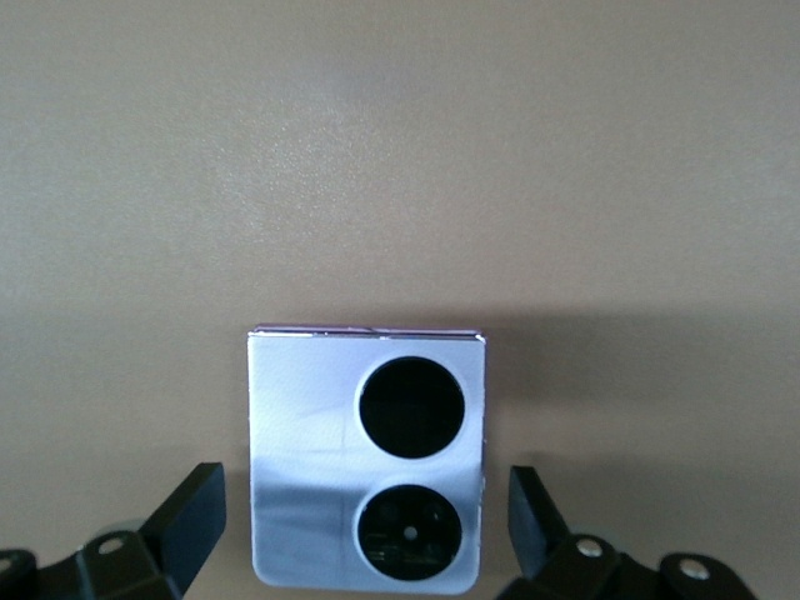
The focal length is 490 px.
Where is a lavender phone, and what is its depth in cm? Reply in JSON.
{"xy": [364, 456], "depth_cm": 15.0}
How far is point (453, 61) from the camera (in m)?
0.158
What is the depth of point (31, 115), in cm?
16.6
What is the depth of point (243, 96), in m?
0.162
